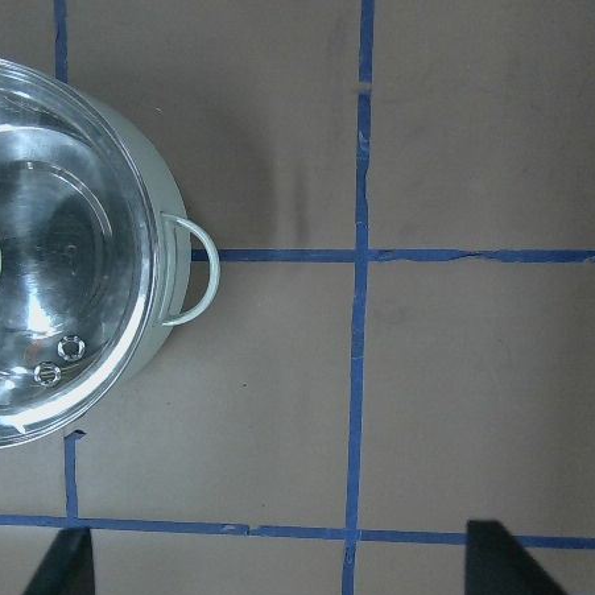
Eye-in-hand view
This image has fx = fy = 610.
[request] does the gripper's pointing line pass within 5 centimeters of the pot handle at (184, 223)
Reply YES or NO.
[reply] NO
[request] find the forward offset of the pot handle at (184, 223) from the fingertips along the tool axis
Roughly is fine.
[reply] Approx. 0.24 meters.
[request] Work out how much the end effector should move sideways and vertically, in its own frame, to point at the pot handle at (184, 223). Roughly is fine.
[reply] Left 0.04 meters / up 0.09 meters.
